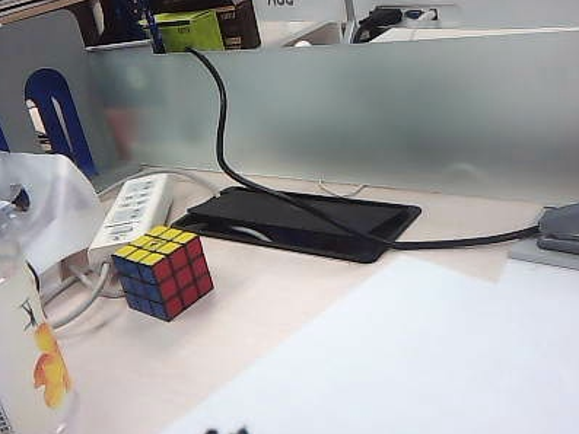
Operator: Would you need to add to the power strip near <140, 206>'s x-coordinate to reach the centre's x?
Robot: Yes.
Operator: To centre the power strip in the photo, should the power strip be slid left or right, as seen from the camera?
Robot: Right.
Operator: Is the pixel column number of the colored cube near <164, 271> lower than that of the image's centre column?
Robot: Yes.
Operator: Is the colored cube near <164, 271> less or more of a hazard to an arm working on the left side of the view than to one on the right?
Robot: More.
